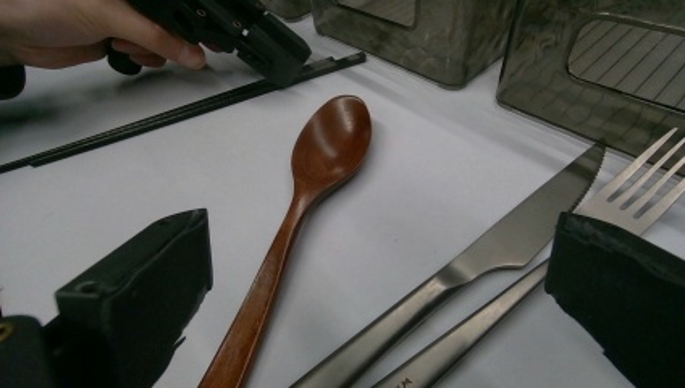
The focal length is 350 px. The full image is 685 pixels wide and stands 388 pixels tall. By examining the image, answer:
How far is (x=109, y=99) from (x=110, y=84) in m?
0.024

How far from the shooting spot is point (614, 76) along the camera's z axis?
16.0 cm

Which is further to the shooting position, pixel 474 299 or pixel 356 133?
pixel 356 133

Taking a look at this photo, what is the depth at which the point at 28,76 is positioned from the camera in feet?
1.058

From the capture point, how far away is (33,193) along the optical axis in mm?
218

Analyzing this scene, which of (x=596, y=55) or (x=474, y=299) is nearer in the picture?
(x=474, y=299)

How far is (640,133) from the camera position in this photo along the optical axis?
166 millimetres

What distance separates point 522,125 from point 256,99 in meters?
0.173

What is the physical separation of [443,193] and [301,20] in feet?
0.772

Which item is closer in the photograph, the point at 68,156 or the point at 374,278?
the point at 374,278

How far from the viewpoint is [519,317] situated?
0.130m

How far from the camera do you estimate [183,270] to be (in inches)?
2.85

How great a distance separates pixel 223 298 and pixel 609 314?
0.447 feet

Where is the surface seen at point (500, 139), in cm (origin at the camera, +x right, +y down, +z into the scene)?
(8.6, -2.9, 19.1)

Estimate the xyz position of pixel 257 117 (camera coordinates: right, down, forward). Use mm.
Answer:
(-57, -51, 236)

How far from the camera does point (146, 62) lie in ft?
0.876

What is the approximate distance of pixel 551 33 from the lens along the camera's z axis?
17.0 cm
